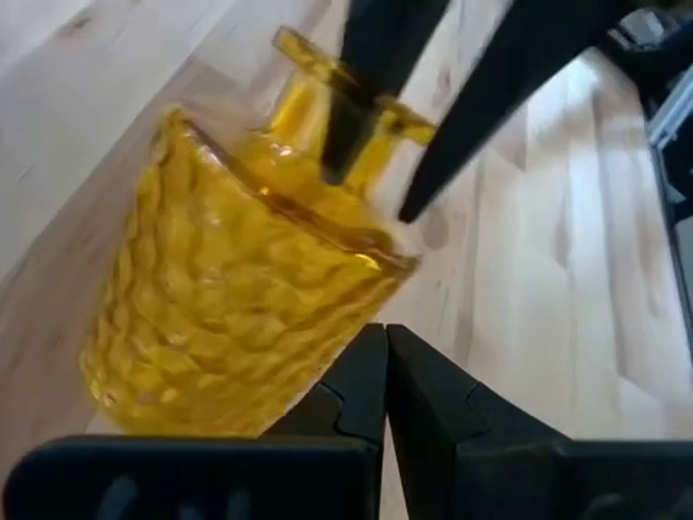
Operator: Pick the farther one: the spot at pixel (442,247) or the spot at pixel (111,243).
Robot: the spot at pixel (442,247)
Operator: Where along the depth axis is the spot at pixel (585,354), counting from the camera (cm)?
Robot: 28.7 centimeters
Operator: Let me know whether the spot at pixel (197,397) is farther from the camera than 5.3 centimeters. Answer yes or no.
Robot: yes
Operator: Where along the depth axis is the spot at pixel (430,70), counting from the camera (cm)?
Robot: 33.0 centimeters
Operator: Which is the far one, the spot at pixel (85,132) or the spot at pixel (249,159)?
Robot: the spot at pixel (85,132)
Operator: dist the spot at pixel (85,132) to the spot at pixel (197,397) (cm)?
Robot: 12.4 centimeters
